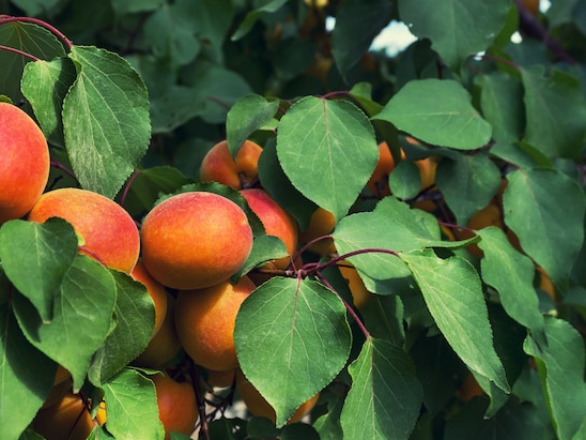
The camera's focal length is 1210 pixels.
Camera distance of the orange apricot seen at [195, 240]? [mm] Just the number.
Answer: 519
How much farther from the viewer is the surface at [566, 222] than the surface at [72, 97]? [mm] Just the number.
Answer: 133
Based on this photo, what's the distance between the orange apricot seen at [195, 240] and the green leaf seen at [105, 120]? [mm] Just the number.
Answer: 67
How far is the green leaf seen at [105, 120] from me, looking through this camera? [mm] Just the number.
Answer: 531
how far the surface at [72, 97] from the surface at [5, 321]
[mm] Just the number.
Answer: 108
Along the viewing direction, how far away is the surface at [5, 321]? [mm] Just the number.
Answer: 467
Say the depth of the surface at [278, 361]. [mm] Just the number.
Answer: 510
